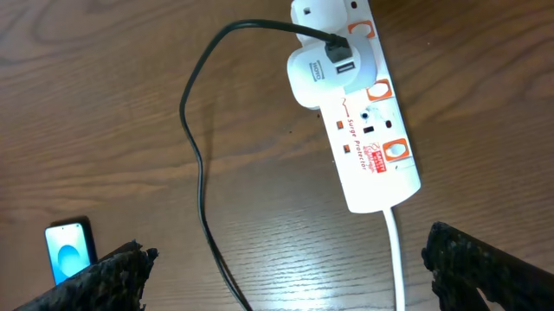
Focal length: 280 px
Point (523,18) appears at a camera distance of 0.230 m.
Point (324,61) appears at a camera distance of 0.218 m.
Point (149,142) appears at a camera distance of 0.338 m.
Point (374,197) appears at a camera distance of 0.244 m.
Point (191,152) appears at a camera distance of 0.323 m.
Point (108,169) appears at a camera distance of 0.357 m.
